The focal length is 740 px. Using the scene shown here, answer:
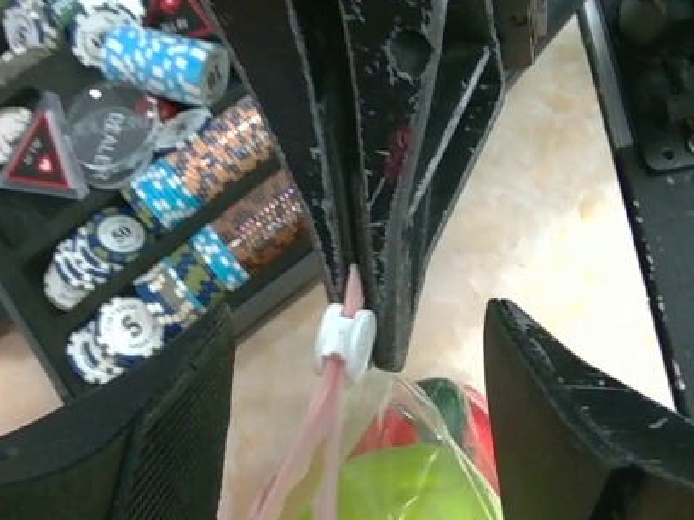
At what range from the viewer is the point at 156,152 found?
44.1cm

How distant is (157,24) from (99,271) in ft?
0.538

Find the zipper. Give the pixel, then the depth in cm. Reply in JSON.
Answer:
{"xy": [347, 340], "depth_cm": 15.4}

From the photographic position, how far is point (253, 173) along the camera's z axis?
1.419 feet

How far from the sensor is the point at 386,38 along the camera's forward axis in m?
0.129

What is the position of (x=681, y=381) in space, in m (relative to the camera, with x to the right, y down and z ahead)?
(0.193, 0.070, 0.423)

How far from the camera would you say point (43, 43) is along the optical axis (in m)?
0.474

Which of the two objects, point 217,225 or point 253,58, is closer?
point 253,58

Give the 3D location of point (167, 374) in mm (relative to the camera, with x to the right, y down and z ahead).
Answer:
(-25, 16, 106)

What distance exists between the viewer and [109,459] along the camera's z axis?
7.6 cm

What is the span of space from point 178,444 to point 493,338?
62mm

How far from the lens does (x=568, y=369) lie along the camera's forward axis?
10.8 cm

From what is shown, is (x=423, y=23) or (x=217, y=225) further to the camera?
(x=217, y=225)

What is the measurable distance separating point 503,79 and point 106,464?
14.9cm

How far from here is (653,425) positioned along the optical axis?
0.086 metres

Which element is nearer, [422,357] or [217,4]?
[217,4]

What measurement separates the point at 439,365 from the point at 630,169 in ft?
0.568

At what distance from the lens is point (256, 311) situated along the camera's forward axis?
42.7cm
